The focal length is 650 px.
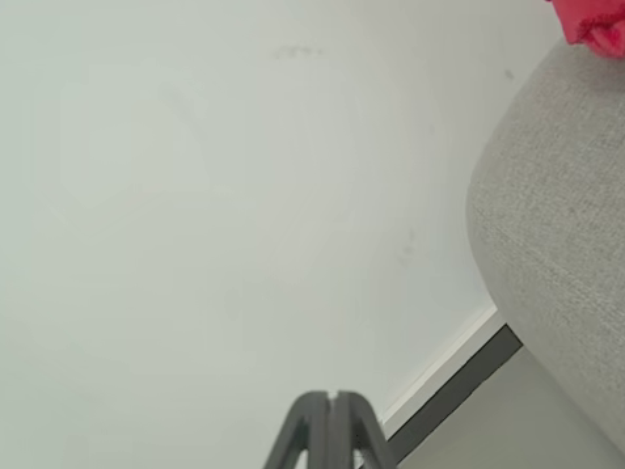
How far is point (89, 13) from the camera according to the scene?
610mm

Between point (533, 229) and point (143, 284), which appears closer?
point (533, 229)

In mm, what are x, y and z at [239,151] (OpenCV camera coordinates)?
(-74, -79, 663)

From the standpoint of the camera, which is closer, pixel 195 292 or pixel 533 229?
pixel 533 229

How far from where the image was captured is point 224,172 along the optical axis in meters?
0.668

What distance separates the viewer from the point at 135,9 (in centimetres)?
61.4

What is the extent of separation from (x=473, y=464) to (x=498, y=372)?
12.8 centimetres

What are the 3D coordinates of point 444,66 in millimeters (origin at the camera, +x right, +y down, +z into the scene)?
(129, -162, 667)

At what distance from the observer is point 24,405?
2.339 feet

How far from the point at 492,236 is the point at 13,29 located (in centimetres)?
45.9

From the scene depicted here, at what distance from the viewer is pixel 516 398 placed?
74.0cm

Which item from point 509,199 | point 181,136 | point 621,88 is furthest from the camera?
point 181,136

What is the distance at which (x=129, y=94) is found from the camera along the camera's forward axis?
0.634 m

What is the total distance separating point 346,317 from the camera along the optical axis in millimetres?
738

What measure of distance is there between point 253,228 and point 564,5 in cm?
42.8

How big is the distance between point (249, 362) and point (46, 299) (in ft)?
0.747

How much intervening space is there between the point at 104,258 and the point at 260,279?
16.3cm

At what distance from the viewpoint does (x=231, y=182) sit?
67.2 cm

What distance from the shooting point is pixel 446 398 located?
31.03 inches

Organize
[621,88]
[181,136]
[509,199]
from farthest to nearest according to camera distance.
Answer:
1. [181,136]
2. [509,199]
3. [621,88]

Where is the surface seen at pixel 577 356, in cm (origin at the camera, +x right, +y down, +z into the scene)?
(13.0, 5.9, 30.4)

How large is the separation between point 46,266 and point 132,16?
0.257 meters

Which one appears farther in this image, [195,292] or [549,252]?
[195,292]
